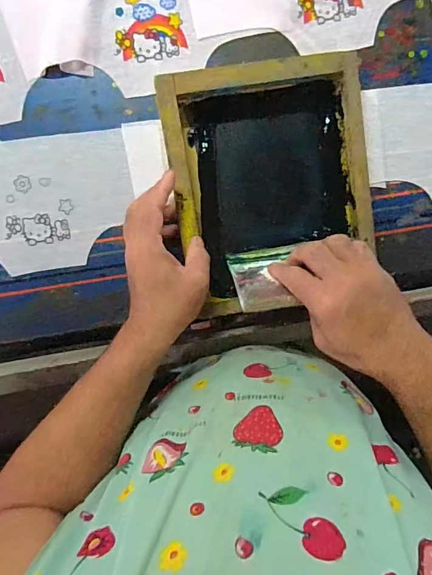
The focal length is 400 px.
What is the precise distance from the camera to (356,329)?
35.9 centimetres

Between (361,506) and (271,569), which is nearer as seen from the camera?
(271,569)

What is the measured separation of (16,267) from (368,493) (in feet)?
1.415

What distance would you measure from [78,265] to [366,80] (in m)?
0.414

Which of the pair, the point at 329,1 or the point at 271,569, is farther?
the point at 329,1

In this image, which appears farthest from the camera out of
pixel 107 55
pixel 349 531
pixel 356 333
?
pixel 107 55

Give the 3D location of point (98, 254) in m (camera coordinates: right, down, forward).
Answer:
(-0.143, -0.041, 0.482)

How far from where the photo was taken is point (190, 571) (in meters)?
0.251

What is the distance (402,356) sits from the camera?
35.5 centimetres

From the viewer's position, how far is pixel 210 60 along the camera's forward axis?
17.85 inches

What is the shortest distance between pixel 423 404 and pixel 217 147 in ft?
1.150

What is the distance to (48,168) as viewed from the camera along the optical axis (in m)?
0.462

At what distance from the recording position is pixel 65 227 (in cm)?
47.1

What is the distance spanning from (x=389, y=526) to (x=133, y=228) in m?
0.334

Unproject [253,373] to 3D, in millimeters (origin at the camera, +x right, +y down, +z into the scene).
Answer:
(41, 93, 434)

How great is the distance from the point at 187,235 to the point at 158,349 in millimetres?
131

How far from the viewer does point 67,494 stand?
374 mm

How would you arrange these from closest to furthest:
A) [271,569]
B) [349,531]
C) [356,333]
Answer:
1. [271,569]
2. [349,531]
3. [356,333]

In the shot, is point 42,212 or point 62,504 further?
point 42,212

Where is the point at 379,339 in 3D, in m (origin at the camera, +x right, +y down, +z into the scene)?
(0.147, 0.046, 0.355)

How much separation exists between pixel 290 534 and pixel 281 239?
0.317 m

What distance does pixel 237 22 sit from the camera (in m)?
0.453

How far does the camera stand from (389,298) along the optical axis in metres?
0.370
